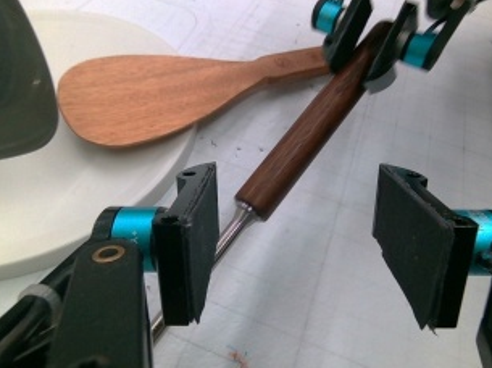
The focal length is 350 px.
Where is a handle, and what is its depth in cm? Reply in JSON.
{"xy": [271, 181], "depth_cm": 14.5}
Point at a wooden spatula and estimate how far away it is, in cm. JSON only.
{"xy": [133, 97], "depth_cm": 20.8}
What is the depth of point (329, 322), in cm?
16.7
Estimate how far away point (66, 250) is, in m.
0.166
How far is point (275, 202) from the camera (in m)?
0.145
